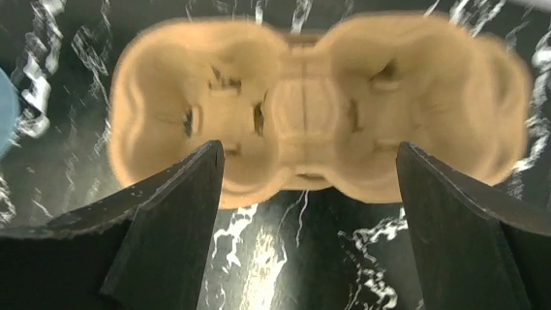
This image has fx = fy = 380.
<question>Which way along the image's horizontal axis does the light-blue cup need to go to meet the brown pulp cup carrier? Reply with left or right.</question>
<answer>right</answer>
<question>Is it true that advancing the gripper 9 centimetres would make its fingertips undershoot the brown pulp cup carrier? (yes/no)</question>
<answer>no</answer>
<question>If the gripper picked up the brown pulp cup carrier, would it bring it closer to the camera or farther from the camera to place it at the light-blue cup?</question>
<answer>farther</answer>
